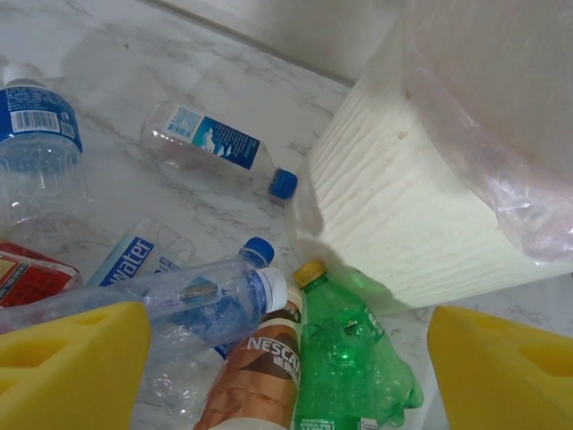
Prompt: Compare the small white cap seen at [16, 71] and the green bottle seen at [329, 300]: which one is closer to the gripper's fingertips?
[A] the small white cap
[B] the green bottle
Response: B

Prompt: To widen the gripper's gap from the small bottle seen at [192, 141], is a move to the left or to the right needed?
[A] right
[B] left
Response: A

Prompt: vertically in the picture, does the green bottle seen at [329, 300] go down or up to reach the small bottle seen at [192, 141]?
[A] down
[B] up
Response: B

